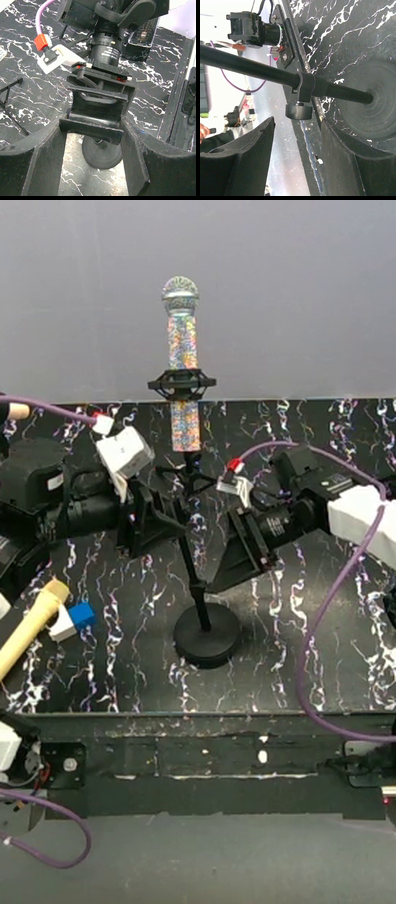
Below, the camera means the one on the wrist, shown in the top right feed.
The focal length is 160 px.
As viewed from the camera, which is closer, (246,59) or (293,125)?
(246,59)

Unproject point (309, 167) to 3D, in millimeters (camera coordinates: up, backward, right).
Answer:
(-186, -421, 31)

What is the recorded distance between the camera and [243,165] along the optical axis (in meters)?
0.06

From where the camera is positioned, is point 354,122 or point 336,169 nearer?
point 336,169

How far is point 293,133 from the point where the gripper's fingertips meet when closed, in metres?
0.35

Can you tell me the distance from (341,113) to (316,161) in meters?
0.16

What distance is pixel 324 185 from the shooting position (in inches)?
14.89

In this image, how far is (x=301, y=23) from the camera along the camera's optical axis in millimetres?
402

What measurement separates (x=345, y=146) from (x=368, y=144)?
21.3 cm

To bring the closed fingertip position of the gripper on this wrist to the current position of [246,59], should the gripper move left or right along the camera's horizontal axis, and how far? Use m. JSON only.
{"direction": "left", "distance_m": 0.037}

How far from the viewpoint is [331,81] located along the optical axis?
327 millimetres

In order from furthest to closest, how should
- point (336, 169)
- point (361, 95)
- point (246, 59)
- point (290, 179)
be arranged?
point (290, 179) > point (361, 95) > point (246, 59) > point (336, 169)

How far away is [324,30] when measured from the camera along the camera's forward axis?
13.05 inches

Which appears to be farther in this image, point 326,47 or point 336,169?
point 326,47

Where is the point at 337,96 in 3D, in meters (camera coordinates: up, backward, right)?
(0.002, -0.181, 0.045)

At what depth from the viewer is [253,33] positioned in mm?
413

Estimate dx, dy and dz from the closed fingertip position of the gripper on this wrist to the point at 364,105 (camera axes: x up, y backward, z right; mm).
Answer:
(8, -109, 109)

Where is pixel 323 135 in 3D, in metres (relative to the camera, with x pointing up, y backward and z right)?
(-0.030, -0.127, 0.020)

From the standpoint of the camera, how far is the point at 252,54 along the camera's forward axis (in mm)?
786

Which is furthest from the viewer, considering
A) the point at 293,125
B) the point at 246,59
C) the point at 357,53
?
the point at 293,125

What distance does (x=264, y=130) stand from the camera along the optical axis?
0.350ft

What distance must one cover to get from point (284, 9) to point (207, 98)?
6.462ft

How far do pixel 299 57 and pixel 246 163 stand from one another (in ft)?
1.28

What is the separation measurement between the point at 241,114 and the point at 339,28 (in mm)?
896

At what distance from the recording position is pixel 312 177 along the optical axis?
1.350 feet

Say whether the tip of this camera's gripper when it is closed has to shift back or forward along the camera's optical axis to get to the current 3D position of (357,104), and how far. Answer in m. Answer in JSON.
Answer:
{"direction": "forward", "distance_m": 0.121}

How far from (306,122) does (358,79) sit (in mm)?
200
